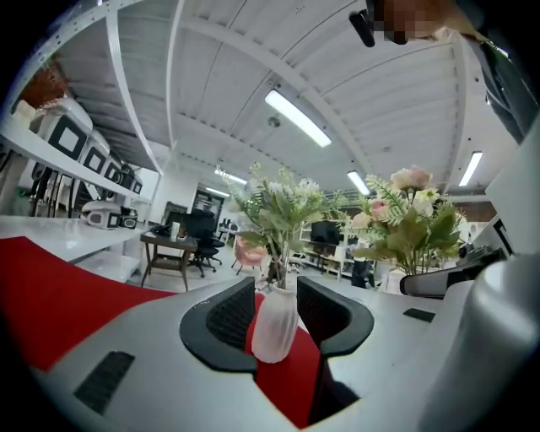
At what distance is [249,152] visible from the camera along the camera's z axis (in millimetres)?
3004

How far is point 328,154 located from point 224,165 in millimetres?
3196

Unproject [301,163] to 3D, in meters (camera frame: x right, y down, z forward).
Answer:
(0.749, -1.362, 3.118)

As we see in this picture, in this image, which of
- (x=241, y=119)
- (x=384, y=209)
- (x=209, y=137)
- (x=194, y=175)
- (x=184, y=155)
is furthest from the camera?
(x=194, y=175)

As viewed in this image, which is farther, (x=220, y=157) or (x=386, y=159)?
(x=220, y=157)

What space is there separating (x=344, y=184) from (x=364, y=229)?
13.709 ft

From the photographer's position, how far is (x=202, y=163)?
379.7 cm

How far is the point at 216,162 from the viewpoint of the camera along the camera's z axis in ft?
12.282

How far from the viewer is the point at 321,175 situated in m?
3.493

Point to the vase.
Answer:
(276, 325)

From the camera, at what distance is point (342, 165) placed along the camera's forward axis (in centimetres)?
278.6

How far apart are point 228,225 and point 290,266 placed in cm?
325.3

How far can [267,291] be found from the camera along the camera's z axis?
188.8 cm

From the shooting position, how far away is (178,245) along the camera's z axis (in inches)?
46.42

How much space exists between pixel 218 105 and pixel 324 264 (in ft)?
16.541

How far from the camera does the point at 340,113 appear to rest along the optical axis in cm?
148.9

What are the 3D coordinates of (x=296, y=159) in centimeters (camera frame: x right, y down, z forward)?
(59.3, -141.1, 298.0)
